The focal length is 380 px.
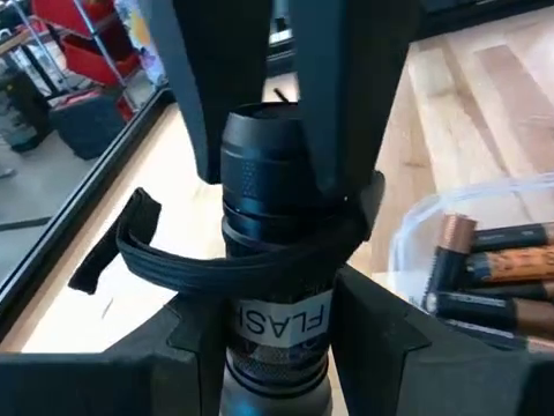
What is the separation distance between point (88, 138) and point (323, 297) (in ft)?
8.906

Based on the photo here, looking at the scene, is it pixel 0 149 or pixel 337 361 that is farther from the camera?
pixel 0 149

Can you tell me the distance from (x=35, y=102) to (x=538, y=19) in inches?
139.03

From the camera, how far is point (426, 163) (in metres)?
0.284

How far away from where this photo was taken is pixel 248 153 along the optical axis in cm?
7.3

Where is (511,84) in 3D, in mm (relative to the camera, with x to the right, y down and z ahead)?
(193, -102, 326)

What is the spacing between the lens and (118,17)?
2.358 m

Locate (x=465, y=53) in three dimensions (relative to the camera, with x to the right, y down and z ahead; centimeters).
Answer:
(18.6, -15.3, 38.7)

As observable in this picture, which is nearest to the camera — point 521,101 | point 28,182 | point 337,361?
point 337,361

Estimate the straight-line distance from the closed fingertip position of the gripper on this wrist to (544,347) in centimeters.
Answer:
10.8

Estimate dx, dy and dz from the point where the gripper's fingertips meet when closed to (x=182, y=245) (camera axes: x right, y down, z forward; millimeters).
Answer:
(-77, 10, 188)

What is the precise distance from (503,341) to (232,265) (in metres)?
0.129

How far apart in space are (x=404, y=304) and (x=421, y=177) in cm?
21.4

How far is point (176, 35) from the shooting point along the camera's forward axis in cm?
8.4

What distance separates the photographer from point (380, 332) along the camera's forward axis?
0.073m

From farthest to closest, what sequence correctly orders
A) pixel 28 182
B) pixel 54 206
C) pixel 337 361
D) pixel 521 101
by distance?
pixel 28 182 > pixel 54 206 > pixel 521 101 > pixel 337 361

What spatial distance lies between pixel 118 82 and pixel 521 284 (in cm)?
265.1

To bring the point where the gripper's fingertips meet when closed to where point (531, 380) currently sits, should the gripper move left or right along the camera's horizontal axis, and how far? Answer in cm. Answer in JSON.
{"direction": "right", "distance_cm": 2.6}

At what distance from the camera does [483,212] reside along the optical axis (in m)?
0.234

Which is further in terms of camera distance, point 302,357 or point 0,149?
point 0,149

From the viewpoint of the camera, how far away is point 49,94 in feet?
10.064

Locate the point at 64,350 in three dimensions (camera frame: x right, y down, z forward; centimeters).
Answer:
(-15.0, 10.1, 25.0)

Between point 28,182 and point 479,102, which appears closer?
point 479,102

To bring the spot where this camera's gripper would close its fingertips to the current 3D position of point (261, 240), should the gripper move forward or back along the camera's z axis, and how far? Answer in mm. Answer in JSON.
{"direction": "back", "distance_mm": 32}

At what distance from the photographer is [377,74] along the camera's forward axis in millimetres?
72

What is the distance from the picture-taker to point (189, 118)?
0.092 m

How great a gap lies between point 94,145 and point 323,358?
271.5 centimetres
